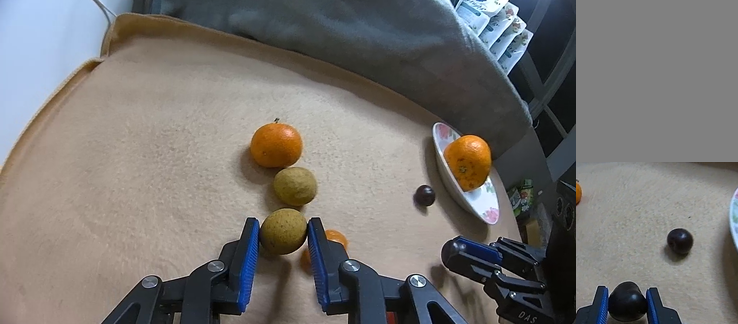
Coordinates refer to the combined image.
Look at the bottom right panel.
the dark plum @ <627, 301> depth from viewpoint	11.0 cm
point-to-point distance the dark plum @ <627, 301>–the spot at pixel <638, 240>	8.3 cm
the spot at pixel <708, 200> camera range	20.8 cm
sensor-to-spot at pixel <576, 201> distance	22.9 cm
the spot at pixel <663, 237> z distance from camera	18.2 cm
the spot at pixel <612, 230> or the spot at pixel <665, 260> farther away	the spot at pixel <612, 230>
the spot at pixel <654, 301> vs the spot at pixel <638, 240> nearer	the spot at pixel <654, 301>
